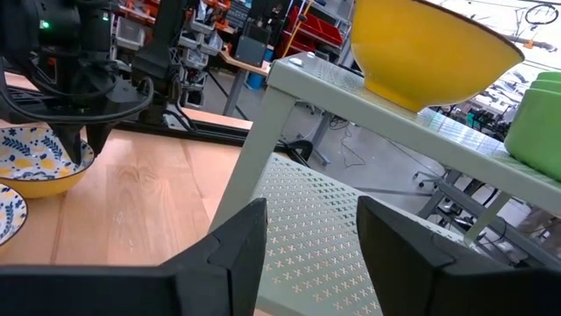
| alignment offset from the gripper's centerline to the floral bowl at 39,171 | left: 33.7 cm, down: 9.0 cm |
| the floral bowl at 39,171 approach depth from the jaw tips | 25.0 cm |
